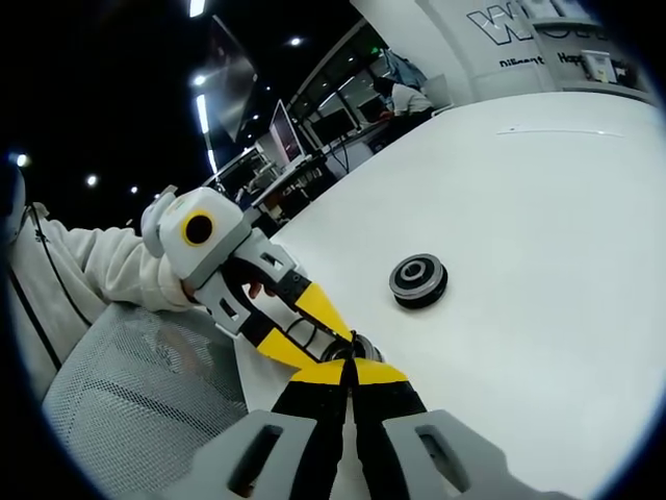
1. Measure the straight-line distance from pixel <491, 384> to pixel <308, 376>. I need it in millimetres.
92 millimetres
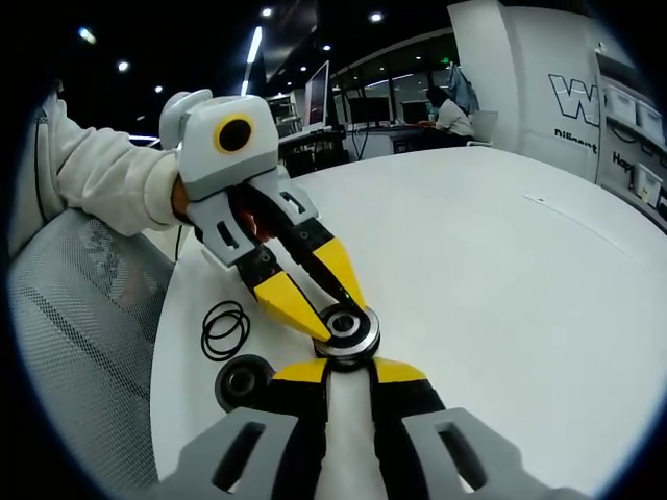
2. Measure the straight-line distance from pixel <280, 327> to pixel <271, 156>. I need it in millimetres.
129 millimetres
